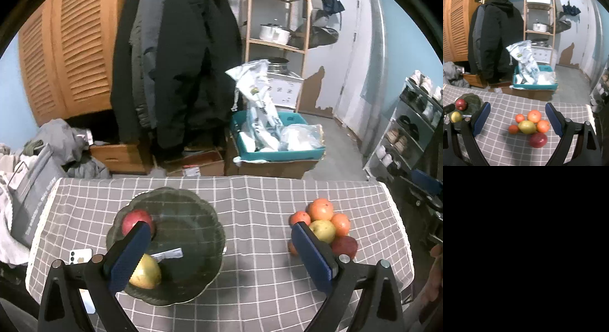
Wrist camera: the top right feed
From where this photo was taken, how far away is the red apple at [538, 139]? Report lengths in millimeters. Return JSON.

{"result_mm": 238}

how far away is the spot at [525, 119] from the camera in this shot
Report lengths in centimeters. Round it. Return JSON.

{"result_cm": 36}

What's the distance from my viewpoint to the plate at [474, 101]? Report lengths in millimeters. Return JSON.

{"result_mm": 391}

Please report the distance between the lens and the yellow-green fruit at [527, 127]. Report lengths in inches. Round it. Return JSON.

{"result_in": 11}

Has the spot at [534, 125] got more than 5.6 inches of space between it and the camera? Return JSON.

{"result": true}

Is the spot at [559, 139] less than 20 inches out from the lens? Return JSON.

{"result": true}

